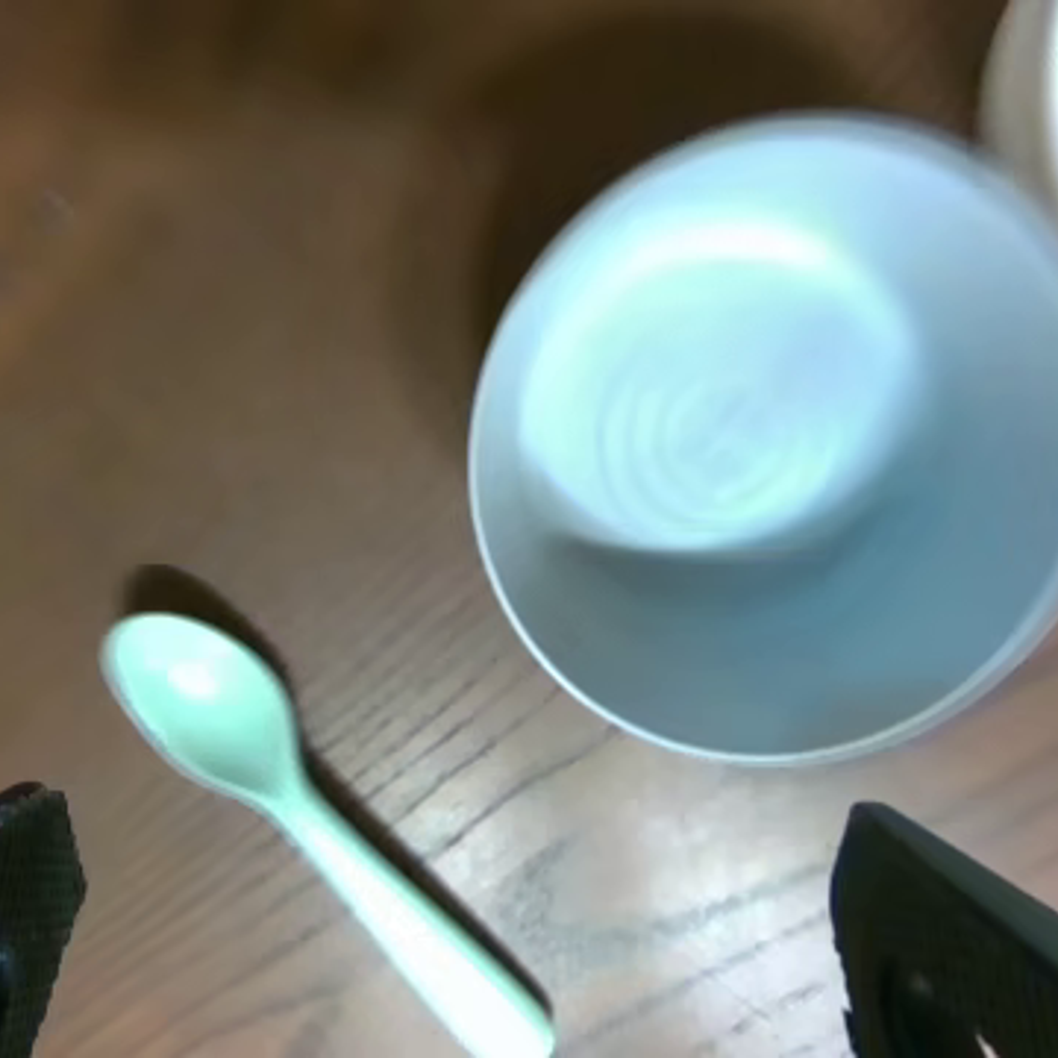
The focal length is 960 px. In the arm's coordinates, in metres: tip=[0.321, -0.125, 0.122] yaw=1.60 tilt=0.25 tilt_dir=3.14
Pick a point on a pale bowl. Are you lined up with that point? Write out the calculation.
Pale bowl: pixel (786, 442)
Where the gripper would land: (439, 569)
Error right in the picture ≈ 0.080 m
Error up in the picture ≈ 0.031 m
Picture right, in the arm's axes = (cos(yaw), sin(yaw)) = (cos(1.60), sin(1.60)) = (-0.029, 1.000)
Picture up, in the arm's axes = (-sin(yaw), cos(yaw)) = (-1.000, -0.029)
Move = error right · picture right + error up · picture up = 0.080 · (-0.029, 1.000) + 0.031 · (-1.000, -0.029) = (-0.033, 0.079) m
New position = tip + move = (0.321, -0.125) + (-0.033, 0.079) = (0.288, -0.046) m
Distance to move = √((-0.033)² + 0.079²) = 0.086 m
Lined up (within 0.02 m)? 0.086 ≥ 0.02, so no
